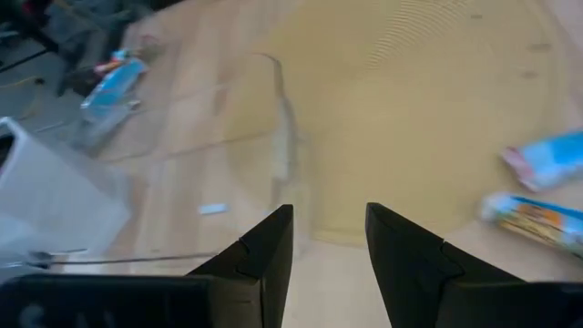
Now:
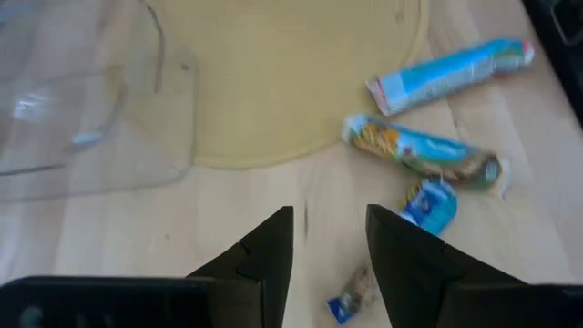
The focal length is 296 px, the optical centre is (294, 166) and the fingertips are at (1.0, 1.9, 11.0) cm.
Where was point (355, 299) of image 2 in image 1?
out of view
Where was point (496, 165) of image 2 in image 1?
out of view
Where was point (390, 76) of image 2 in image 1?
[533, 146]
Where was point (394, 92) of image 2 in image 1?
[542, 165]
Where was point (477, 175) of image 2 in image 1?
out of view
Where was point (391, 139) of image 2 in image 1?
[552, 224]
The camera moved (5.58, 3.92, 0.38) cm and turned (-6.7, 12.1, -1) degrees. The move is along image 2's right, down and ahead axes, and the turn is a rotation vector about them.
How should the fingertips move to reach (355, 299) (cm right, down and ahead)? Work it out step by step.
In image 1: out of view, so can't triangulate
Estimated depth: about 20.0 cm
Right of the camera = (x - centre x) * depth / focal length = (355 - 294) * 20.0 / 296 = 4.1 cm
Down from the camera = (y - centre y) * depth / focal length = (299 - 166) * 20.0 / 296 = 9.0 cm
From the fingertips = (right, down, depth) - fingertips = (4.1, 9.0, 20.0) - (1.0, 1.9, 11.0) = (3.1, 7.1, 9.0) cm
Between the fingers? no
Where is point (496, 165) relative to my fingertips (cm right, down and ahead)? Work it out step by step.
In image 1: out of view, so can't triangulate
Estimated depth: about 22.2 cm
Right of the camera: about 15.3 cm
Down from the camera: about -0.1 cm
From the fingertips = (right, down, depth) - fingertips = (15.3, -0.1, 22.2) - (1.0, 1.9, 11.0) = (14.3, -2.0, 11.2) cm
Between the fingers? no
